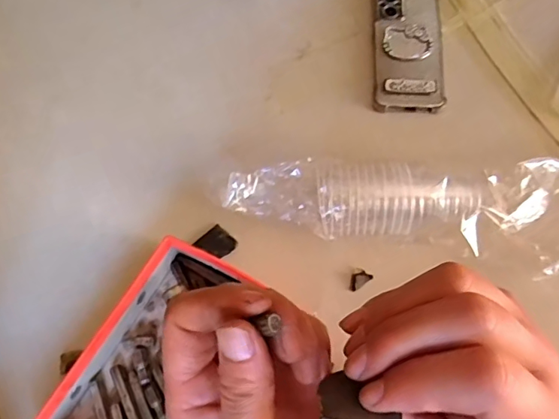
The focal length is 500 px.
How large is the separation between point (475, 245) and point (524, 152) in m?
0.128

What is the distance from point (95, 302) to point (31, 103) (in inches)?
9.25

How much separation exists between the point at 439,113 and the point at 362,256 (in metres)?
0.174

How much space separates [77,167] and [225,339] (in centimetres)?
39.7

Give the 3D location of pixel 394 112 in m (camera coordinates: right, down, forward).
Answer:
(0.120, -0.101, 0.518)

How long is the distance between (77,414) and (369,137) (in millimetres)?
366

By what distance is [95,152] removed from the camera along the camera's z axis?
533mm

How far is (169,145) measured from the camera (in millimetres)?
530

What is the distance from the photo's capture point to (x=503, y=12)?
0.564 m

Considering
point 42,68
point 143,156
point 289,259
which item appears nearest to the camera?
point 289,259

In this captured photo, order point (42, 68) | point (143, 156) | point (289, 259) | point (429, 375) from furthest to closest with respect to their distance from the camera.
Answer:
point (42, 68)
point (143, 156)
point (289, 259)
point (429, 375)

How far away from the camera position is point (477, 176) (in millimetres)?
452

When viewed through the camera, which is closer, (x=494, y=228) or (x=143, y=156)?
(x=494, y=228)

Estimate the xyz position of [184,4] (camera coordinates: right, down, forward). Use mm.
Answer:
(-108, -237, 599)

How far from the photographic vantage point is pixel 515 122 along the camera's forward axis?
0.503 meters

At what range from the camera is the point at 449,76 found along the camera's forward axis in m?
0.525

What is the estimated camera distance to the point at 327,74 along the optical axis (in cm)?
54.2

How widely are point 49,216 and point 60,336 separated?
0.120m

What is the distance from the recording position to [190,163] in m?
0.521

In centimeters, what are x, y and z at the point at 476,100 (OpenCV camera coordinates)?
(20.8, -11.4, 51.5)

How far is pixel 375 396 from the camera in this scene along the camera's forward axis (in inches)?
6.70

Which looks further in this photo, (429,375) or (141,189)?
(141,189)
